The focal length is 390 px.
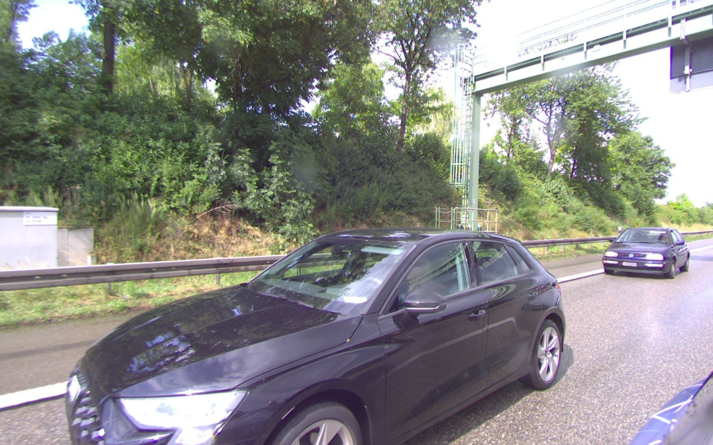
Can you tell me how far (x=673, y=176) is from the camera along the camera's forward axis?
4811 cm

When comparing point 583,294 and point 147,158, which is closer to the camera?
point 583,294

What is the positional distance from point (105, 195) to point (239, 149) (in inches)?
148

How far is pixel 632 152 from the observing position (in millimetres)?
46595

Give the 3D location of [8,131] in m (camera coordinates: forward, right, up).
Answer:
(9.73, -8.77, 2.20)

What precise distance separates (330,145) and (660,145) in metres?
47.5

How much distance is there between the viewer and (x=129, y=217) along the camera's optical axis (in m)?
10.1

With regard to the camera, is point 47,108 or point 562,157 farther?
point 562,157

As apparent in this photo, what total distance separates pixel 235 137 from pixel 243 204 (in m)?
2.57

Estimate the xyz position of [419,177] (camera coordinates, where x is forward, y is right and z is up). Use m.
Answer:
(21.24, 3.41, 2.33)

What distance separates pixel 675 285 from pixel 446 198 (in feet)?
40.6

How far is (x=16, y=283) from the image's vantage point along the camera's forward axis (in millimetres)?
5810

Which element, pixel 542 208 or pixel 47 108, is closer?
pixel 47 108

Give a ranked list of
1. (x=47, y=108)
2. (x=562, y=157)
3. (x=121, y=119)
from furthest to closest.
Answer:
1. (x=562, y=157)
2. (x=121, y=119)
3. (x=47, y=108)

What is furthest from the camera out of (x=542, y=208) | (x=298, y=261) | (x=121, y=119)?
(x=542, y=208)

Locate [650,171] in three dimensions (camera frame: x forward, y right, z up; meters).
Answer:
(46.39, 34.01, 5.67)

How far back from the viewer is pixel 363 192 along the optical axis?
16032mm

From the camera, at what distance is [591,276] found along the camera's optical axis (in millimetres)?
11223

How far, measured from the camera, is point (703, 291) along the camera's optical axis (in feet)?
28.9

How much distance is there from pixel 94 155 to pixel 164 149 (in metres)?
1.94

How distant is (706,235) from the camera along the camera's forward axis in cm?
4488

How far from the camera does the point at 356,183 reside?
1798 cm

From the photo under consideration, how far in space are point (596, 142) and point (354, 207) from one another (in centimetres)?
3304
